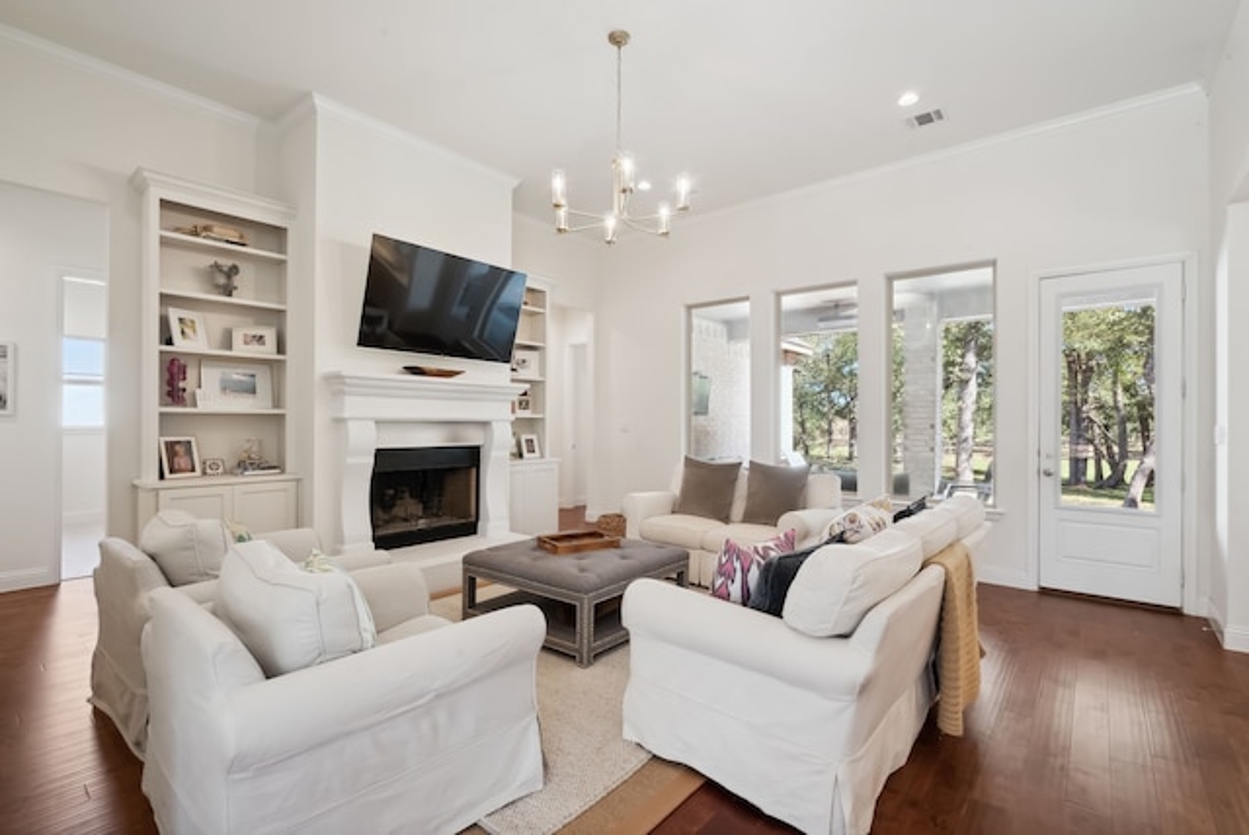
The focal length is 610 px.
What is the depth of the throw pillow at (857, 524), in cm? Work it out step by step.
Endpoints: (825, 538), (891, 509)
Physical size ≈ 27.5 cm
Apparent size = √((891 − 825)² + (538 − 509)²) = 72 px
Depth = focal length × physical size / apparent size = 610 × 27.5 / 72 = 233.0 cm
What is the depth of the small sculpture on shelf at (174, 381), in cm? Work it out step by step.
Endpoints: (176, 357), (175, 406)
Physical size ≈ 32.2 cm
Apparent size = √((176 − 175)² + (406 − 357)²) = 49 px
Depth = focal length × physical size / apparent size = 610 × 32.2 / 49 = 400.9 cm
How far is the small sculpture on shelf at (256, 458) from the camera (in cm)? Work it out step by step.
Endpoints: (235, 468), (281, 468)
Physical size ≈ 31.6 cm
Apparent size = 281 − 235 = 46 px
Depth = focal length × physical size / apparent size = 610 × 31.6 / 46 = 419.0 cm
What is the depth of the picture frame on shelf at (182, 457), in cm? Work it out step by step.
Endpoints: (180, 436), (180, 477)
Physical size ≈ 26.8 cm
Apparent size = 477 − 436 = 41 px
Depth = focal length × physical size / apparent size = 610 × 26.8 / 41 = 398.7 cm
